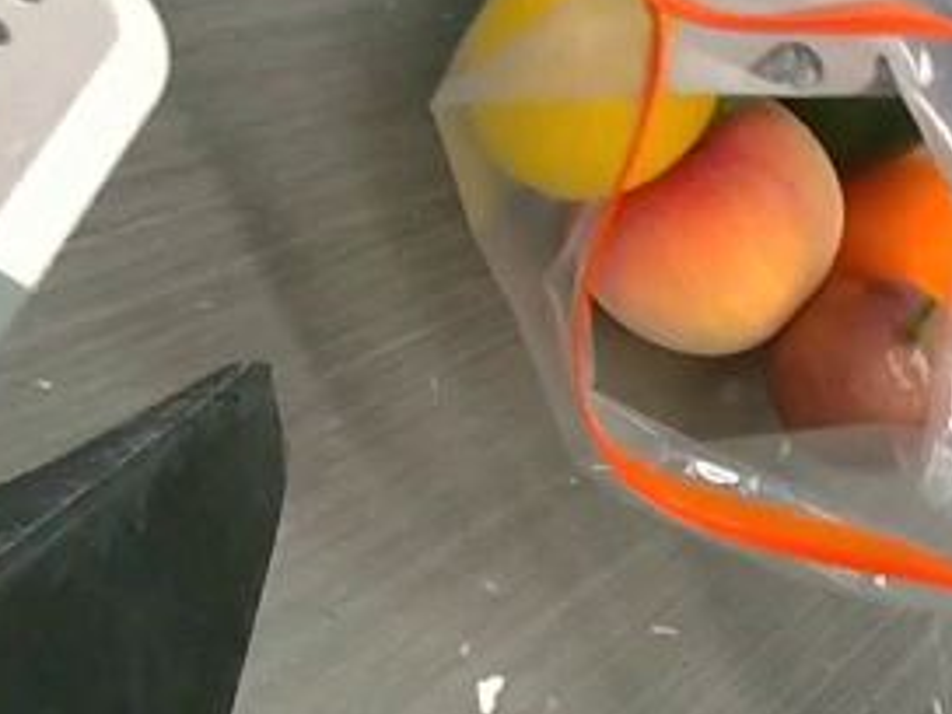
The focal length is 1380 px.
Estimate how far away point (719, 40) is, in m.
0.266
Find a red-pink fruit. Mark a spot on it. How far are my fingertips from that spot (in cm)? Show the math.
Where the fingertips would meet: pixel (662, 400), depth: about 14.9 cm
Red-pink fruit: pixel (848, 362), depth: about 40.1 cm
Ahead = object depth - fingertip depth = 40.1 - 14.9 = 25.2 cm
Right of the fingertips: about 5.1 cm
Down from the fingertips: about 1.8 cm
Total distance = sqrt(ahead^2 + right^2 + down^2) = sqrt(25.2^2 + 5.1^2 + 1.8^2) = 25.8 cm
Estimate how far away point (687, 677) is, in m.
0.394
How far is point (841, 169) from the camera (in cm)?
44.0
